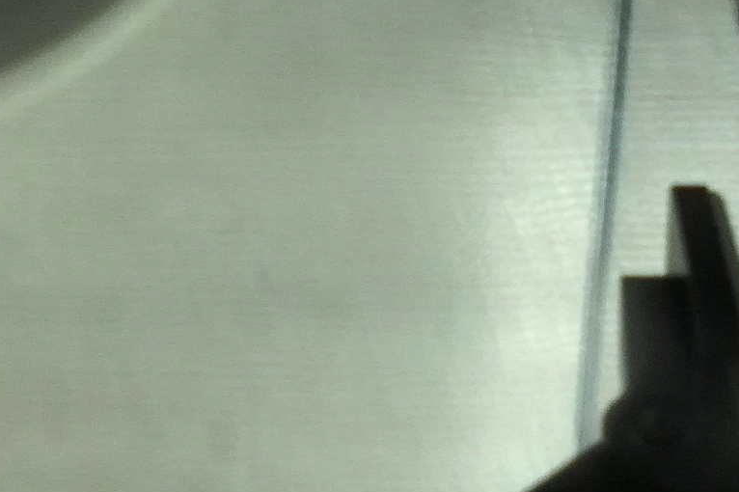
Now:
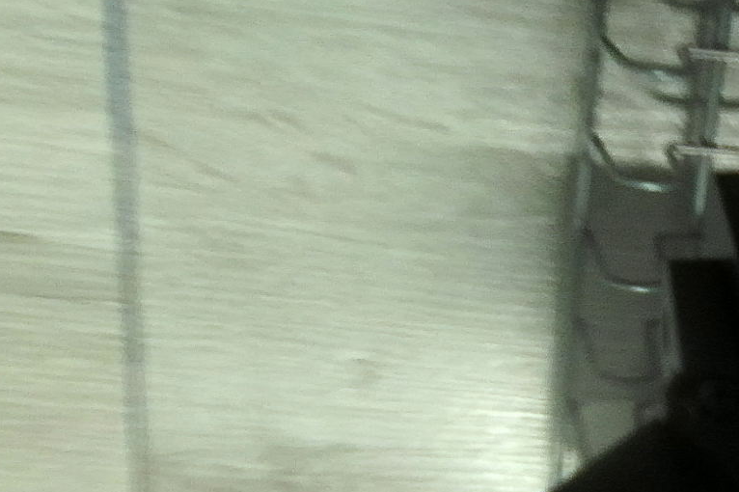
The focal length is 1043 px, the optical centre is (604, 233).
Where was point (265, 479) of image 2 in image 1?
out of view
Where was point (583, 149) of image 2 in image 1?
out of view
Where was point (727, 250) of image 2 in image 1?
on the gripper
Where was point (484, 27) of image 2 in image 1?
out of view
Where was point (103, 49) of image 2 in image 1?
out of view
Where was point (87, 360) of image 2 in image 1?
out of view
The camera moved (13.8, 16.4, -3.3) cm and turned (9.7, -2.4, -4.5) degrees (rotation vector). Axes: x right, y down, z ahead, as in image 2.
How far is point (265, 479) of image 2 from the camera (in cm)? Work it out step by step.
Match in image 1: out of view, so can't triangulate
Depth by eye ≈ 31.7 cm
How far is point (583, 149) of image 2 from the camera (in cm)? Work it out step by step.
Match in image 1: out of view, so can't triangulate
Depth by eye ≈ 28.6 cm
